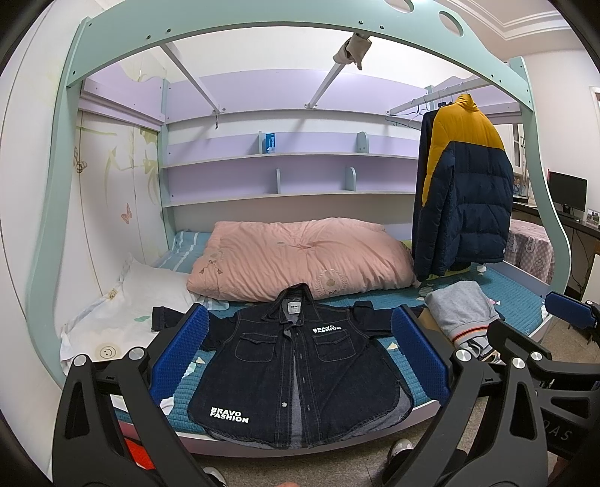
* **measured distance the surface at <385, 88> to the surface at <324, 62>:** 46.3 cm
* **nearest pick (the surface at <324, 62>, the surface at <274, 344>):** The surface at <274, 344>
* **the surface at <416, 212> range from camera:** 91.7 cm
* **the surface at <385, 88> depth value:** 127.6 cm
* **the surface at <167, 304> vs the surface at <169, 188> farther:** The surface at <169, 188>
